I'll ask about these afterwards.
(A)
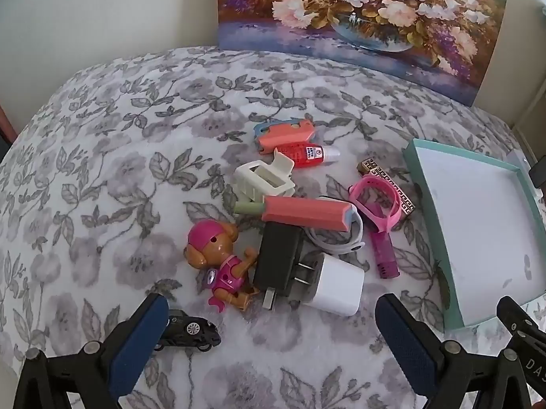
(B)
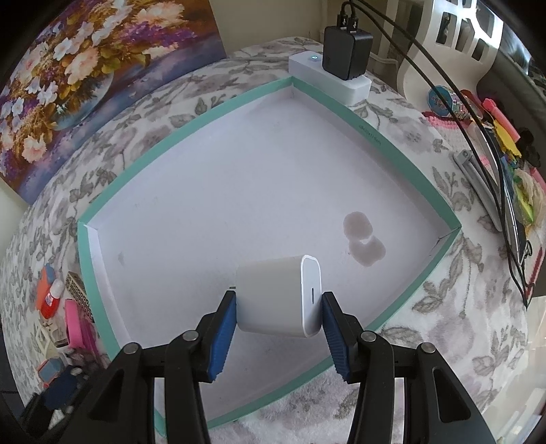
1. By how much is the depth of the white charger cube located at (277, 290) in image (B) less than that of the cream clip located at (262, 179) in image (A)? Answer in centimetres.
12.1
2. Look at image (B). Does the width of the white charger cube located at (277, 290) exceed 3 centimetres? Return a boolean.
true
